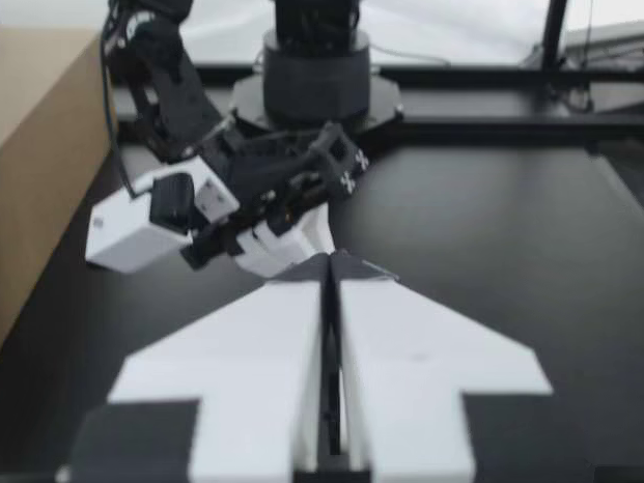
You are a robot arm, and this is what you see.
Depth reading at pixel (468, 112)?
about 79.6cm
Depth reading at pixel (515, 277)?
about 54.0cm
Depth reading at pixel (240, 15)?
about 103.6cm
